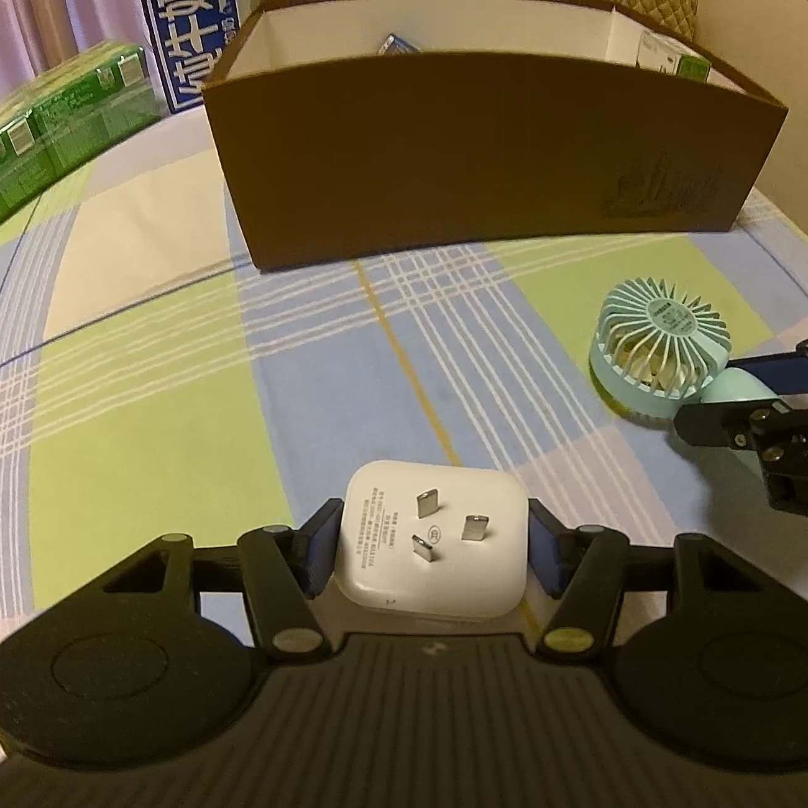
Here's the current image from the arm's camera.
Left/right direction to push the brown cardboard box at (350,153) to the blue sign: left.
Left/right direction to push the white plug adapter to the blue sign: left.
The answer for where the blue sign is vertically in the image relative to the white plug adapter is up.
The way the white plug adapter must go, vertically in the frame, to land at the brown cardboard box at (350,153) is up.
